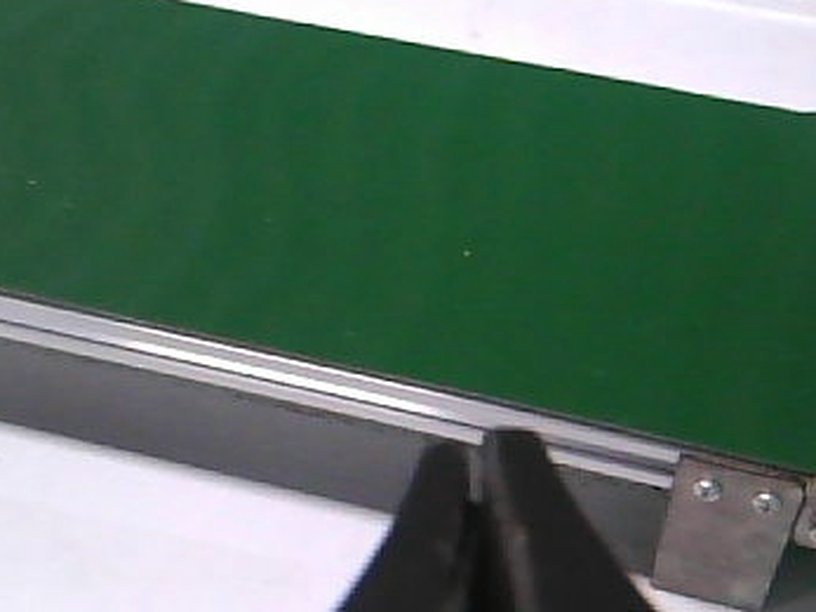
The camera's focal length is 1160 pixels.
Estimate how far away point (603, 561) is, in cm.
8.7
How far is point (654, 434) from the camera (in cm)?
31.1
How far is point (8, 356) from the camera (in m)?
0.378
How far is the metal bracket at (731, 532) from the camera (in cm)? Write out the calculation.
Actual span ≈ 3.3 cm
Endpoints: (666, 516), (785, 546)
Span in the image = √((785 − 666)² + (546 − 516)²) = 123 px
Distance from the camera = focal length × actual span ÷ span in the image = 1160 × 3.3 ÷ 123 = 31.1 cm
